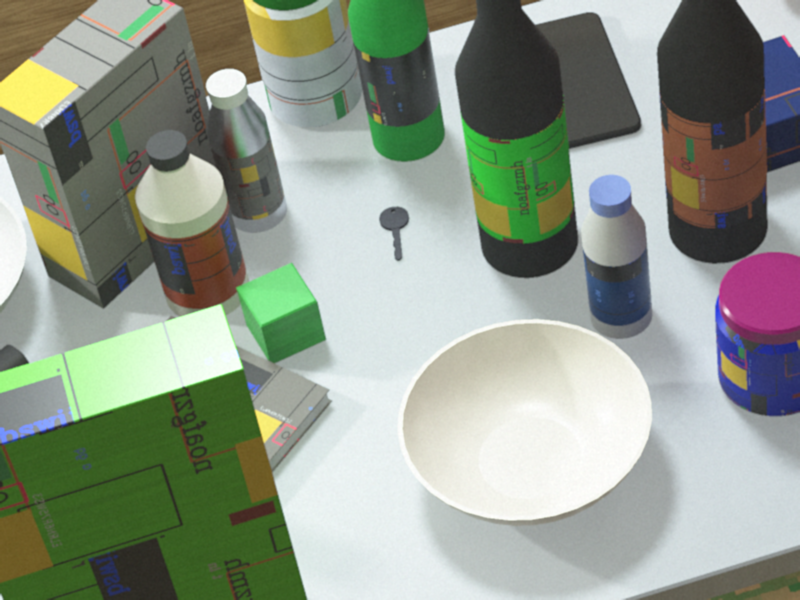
The distance from the phone at pixel (591, 81) to the bottle at pixel (244, 154) is 0.3m.
The camera sees the spot at pixel (383, 77) at a depth of 1.9m.
Measured point to point, the spot at pixel (272, 432) and the spot at pixel (744, 278) are 0.4m apart.
Judging by eye, the spot at pixel (272, 432) is 1.8m from the camera.
The photo places the phone at pixel (591, 81) at a depth of 2.0m.
